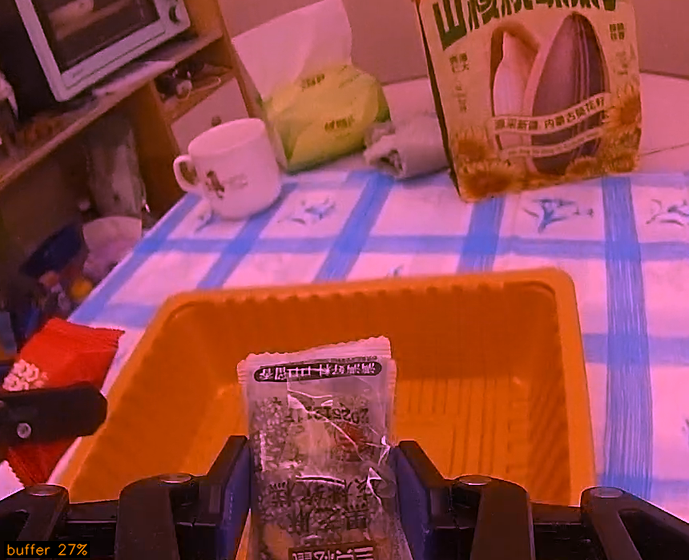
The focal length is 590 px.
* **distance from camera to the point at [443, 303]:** 35.9 centimeters
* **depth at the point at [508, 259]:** 46.9 centimeters
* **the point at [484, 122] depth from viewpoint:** 49.8 centimeters
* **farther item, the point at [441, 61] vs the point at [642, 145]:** the point at [642, 145]
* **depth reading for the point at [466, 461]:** 32.7 centimeters
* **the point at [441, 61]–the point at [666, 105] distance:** 36.1 centimeters
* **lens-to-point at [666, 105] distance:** 63.6 centimeters
